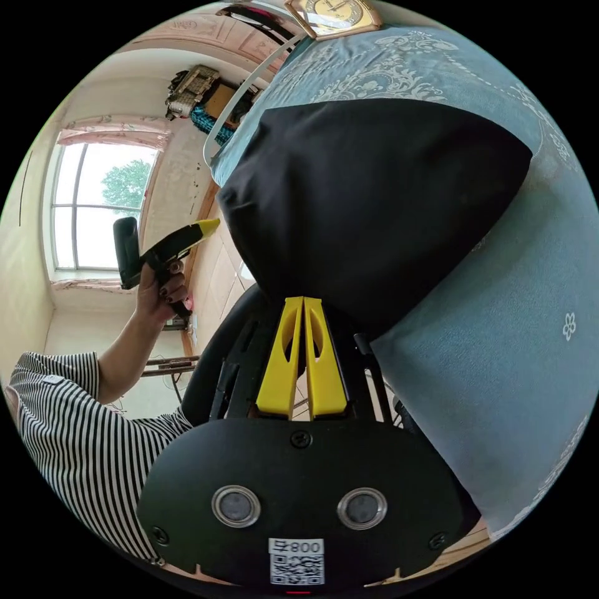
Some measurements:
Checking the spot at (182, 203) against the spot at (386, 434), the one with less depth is the spot at (386, 434).
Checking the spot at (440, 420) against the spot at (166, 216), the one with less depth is the spot at (440, 420).
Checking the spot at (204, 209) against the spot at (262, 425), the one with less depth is the spot at (262, 425).
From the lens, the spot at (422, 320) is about 5.7 inches away.
